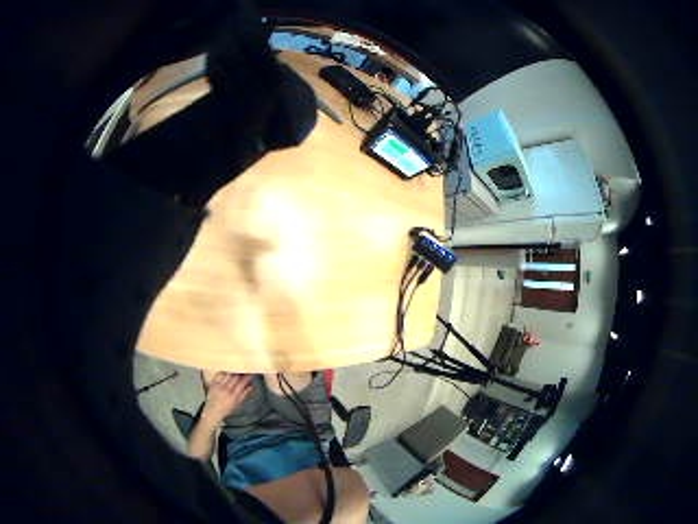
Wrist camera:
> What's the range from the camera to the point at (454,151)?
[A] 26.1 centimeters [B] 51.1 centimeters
[A]
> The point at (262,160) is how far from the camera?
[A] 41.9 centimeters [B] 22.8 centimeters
[B]
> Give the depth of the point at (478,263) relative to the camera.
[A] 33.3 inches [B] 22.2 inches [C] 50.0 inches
[C]
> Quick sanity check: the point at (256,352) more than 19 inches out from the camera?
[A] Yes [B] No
[B]
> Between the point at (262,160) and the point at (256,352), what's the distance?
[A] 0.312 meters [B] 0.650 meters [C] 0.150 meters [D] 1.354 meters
[A]
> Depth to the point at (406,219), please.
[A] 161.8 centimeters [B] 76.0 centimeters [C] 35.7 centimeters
[C]
